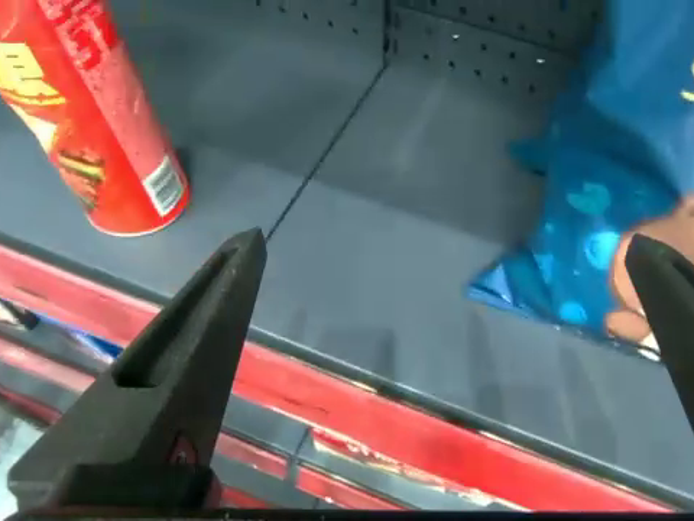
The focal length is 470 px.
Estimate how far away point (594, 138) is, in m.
0.245
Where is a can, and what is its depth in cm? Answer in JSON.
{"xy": [93, 123], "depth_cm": 25.2}
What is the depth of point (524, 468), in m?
0.258
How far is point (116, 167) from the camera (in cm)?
27.2
